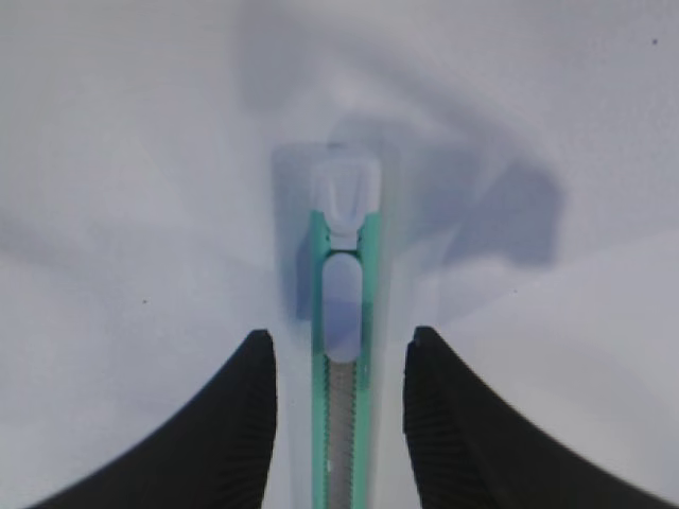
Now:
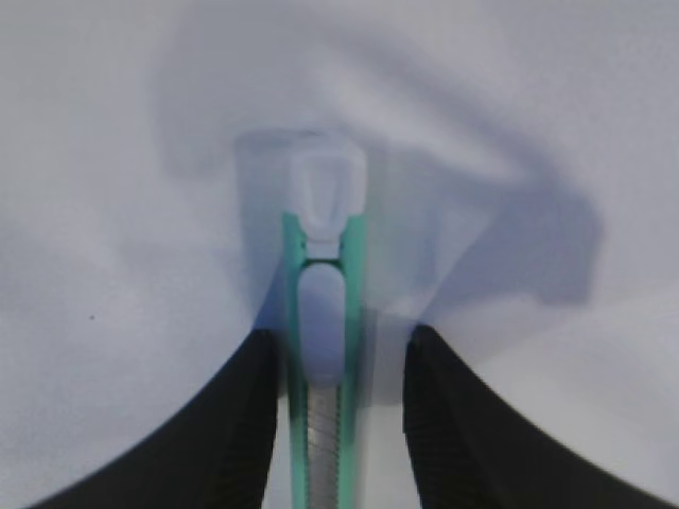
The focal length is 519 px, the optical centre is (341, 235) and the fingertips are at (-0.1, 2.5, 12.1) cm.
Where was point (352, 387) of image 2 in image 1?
[367, 360]
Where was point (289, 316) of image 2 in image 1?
[313, 298]
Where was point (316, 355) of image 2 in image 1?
[337, 332]
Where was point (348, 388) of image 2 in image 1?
[363, 361]
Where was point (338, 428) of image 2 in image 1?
[354, 403]
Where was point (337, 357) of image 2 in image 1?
[355, 335]
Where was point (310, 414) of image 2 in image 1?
[329, 387]
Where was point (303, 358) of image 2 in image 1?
[325, 336]
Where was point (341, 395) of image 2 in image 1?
[356, 369]
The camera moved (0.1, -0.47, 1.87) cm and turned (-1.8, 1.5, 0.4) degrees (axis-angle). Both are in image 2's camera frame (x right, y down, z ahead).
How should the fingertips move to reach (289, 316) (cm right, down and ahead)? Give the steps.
In image 1: (313, 298)
Lens distortion: small
Corrected for the turn = (313, 298) rotated by (1.8, -1.5, -0.4) degrees = (300, 282)
Disparity in y = 282 - 316 = -34 px
Pixels from centre = 282 - 235 = 47 px
Depth = (focal length · move down - pixels from centre · move ahead) / disparity = (519 · (-0.47) - 47 · 1.87) / (-34) = (-243.93 - 87.89) / (-34) = -331.82 / (-34) = 9.8 cm
Right of the camera = (x - centre x) · depth / focal length = (289 - 341) · 9.8 / 519 = -1.0 cm
Down from the camera = (y - centre y) · depth / focal length = (316 - 235) · 9.8 / 519 = 1.5 cm
Offset = (right, down, depth) - fingertips = (-1.0, 1.5, 9.8) - (-0.1, 2.5, 12.1) = (-0.9, -1.0, -2.3) cm
Would closing now pinch that exact spot? no
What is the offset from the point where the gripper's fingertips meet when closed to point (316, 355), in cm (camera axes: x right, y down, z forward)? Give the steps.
In image 1: (337, 332)
Lens distortion: small
Corrected for the turn = (337, 332) rotated by (1.8, -1.5, -0.4) degrees = (324, 315)
Disparity in y = 315 - 355 = -40 px
Pixels from centre = 315 - 235 = 80 px
Depth = (focal length · move down - pixels from centre · move ahead) / disparity = (519 · (-0.47) - 80 · 1.87) / (-40) = (-243.93 - 149.6) / (-40) = -393.53 / (-40) = 9.8 cm
Right of the camera = (x - centre x) · depth / focal length = (316 - 341) · 9.8 / 519 = -0.5 cm
Down from the camera = (y - centre y) · depth / focal length = (355 - 235) · 9.8 / 519 = 2.3 cm
Offset = (right, down, depth) - fingertips = (-0.5, 2.3, 9.8) - (-0.1, 2.5, 12.1) = (-0.4, -0.2, -2.3) cm
Would closing now pinch that exact spot? maybe
